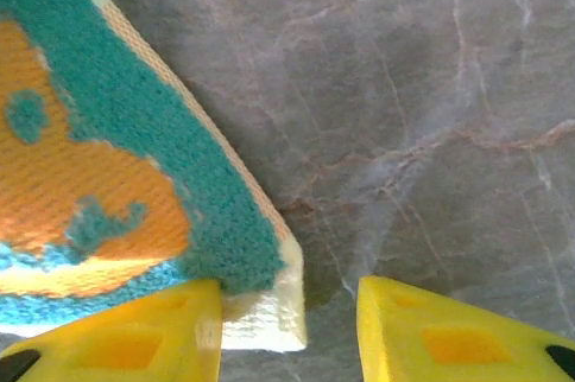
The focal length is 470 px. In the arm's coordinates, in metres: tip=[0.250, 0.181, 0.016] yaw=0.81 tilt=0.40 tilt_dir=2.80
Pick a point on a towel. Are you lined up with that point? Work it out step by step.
Towel: pixel (75, 188)
Where the gripper would land: (289, 298)
Error right in the image ≈ -0.035 m
Error up in the image ≈ 0.024 m
Image right, in the arm's axes = (cos(yaw), sin(yaw)) = (cos(0.81), sin(0.81)) = (0.689, 0.724)
Image up, in the arm's axes = (-sin(yaw), cos(yaw)) = (-0.724, 0.689)
Move = error right × image right + error up × image up = -0.035 × (0.689, 0.724) + 0.024 × (-0.724, 0.689) = (-0.041, -0.009) m
Target = tip + move = (0.250, 0.181) + (-0.041, -0.009) = (0.209, 0.172) m
Distance to move = √((-0.041)² + (-0.009)²) = 0.042 m
Lined up (within 0.02 m)? 0.042 ≥ 0.02, so no
